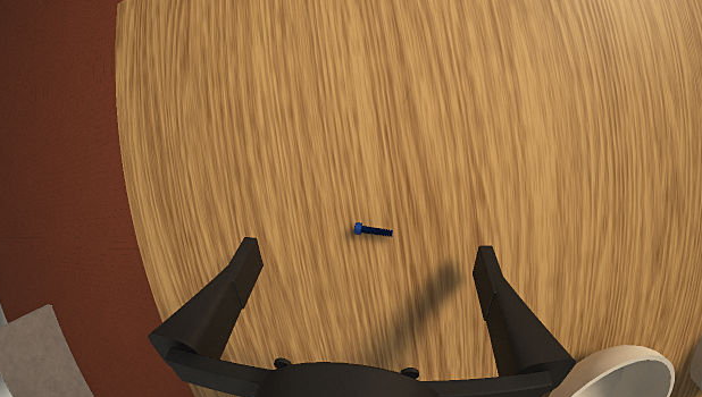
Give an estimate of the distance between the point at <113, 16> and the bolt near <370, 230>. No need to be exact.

about 179 cm

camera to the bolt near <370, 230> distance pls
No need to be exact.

about 16 cm

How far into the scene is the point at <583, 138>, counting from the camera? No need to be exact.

about 14 cm

